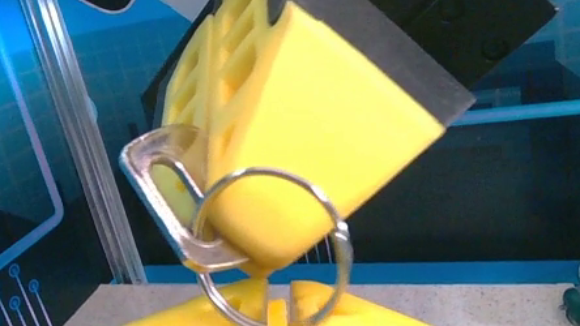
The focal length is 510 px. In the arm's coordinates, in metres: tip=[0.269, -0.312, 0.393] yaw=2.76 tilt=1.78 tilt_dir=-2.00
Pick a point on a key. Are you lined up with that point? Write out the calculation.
Key: at (152, 198)
Where the gripper would land if lowered vertically: (278, 308)
Gap right in the picture ≈ -0.012 m
Gap up in the picture ≈ -0.017 m (measured parallel to the ground, though from here the point appears above the landing spot)
Picture right, in the arm's axes = (cos(yaw), sin(yaw)) = (cos(2.76), sin(2.76)) = (-0.928, 0.372)
Picture up, in the arm's axes = (-sin(yaw), cos(yaw)) = (-0.372, -0.928)
Move = gap right × picture right + gap up × picture up = -0.012 × (-0.928, 0.372) + (-0.017) × (-0.372, -0.928) = (0.017, 0.011) m
Goal = tip + move = (0.269, -0.312) + (0.017, 0.011) = (0.286, -0.301) m
Distance to move = √(0.017² + 0.011²) = 0.02025 m
Lined up (within 0.02 m)? 0.02025 ≥ 0.02, so no
